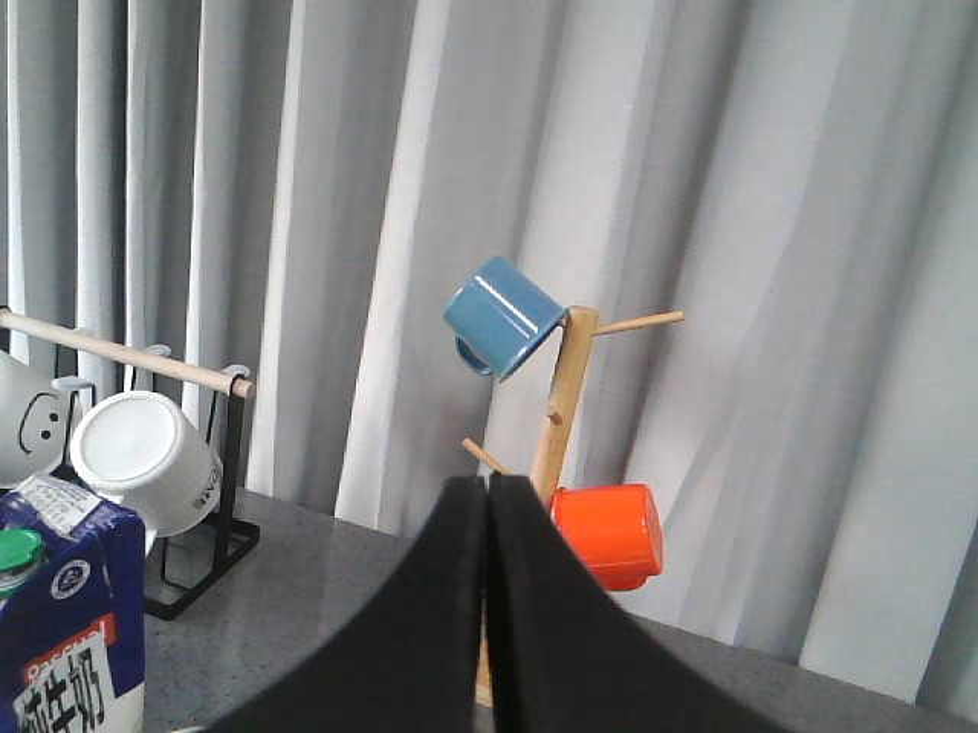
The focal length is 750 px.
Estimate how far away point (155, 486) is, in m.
0.523
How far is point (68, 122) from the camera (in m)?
0.750
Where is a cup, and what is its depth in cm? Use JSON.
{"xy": [500, 316], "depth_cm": 53.0}
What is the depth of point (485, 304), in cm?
53.4
